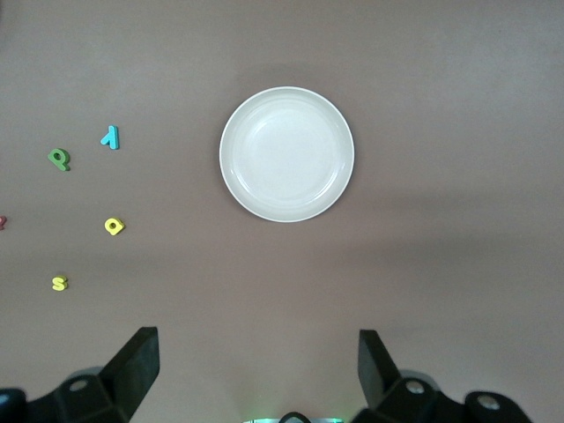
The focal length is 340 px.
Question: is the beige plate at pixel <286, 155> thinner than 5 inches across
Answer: No

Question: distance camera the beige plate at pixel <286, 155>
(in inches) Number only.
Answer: 20.6

